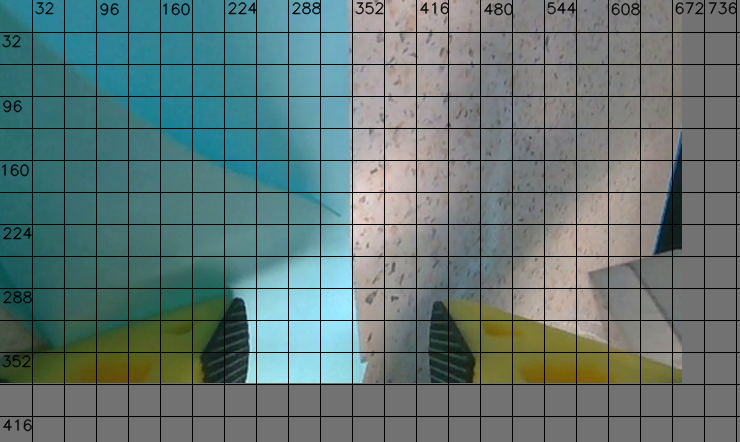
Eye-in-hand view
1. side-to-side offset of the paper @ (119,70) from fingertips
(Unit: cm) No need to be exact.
left 3 cm
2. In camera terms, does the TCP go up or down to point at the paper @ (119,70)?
up
